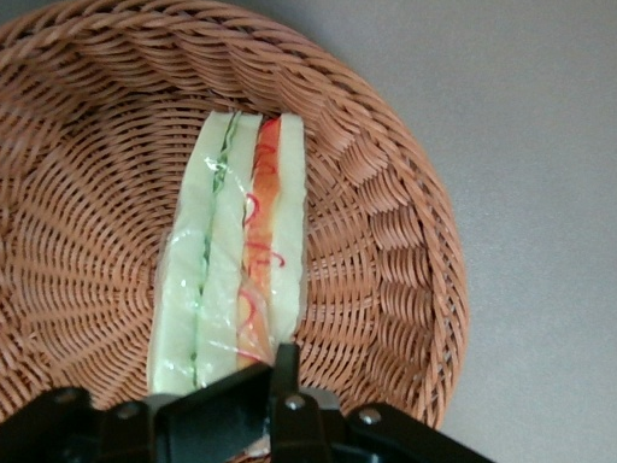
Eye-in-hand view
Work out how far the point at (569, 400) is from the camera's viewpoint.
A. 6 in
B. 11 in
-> B
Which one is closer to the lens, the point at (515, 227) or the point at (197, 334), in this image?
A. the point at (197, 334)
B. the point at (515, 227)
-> A
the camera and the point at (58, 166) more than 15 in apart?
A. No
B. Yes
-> A
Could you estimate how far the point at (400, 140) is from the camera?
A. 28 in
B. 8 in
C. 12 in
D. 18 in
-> B
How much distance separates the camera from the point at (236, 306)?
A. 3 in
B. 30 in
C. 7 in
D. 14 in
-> C
